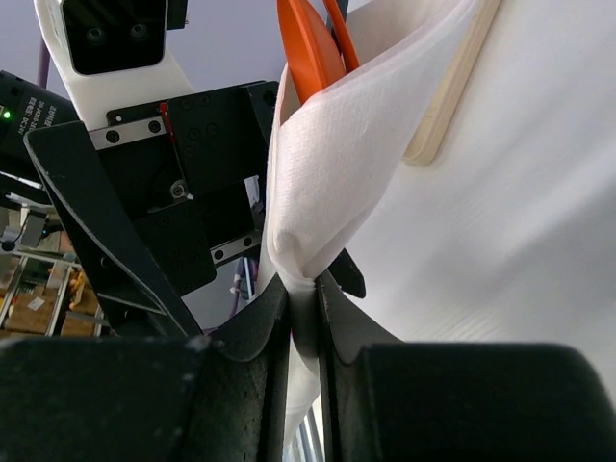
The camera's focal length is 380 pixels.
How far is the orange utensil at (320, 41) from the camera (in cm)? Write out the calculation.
Physical span ≈ 1.8 cm
Edges: (286, 53), (348, 32)
Span in pixels = √((348 - 286)² + (53 - 32)²) = 65 px
Distance from the camera = focal length · physical span / span in pixels = 380 · 1.8 / 65 = 10.5 cm
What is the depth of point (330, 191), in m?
0.105
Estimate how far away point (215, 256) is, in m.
0.218
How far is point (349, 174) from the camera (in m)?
0.104
